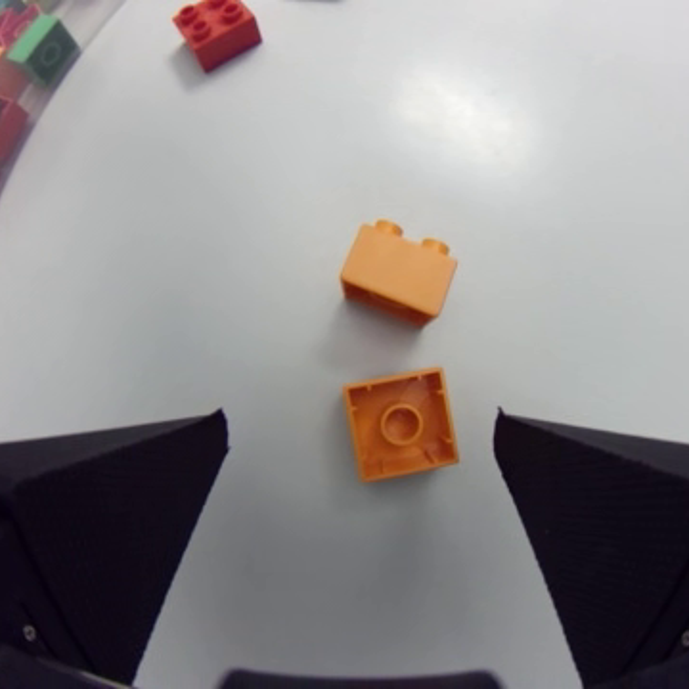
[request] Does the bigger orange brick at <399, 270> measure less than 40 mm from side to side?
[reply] yes
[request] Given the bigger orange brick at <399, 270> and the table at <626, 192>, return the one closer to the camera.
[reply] the bigger orange brick
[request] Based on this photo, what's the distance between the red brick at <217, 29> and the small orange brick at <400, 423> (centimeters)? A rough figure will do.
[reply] 18 cm
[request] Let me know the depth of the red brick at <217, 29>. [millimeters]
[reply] 155 mm
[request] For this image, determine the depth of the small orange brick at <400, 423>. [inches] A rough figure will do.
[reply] 5 in
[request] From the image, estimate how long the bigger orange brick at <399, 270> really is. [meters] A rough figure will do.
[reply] 0.03 m
